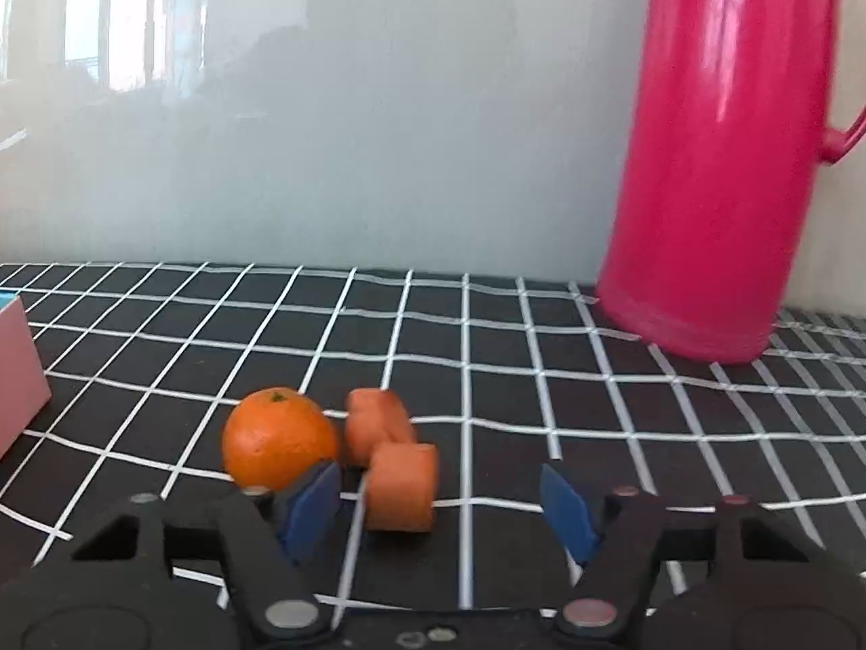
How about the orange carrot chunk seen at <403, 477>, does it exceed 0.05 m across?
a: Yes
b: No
b

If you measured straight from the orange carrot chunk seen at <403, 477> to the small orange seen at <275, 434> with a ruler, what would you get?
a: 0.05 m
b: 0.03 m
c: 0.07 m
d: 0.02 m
a

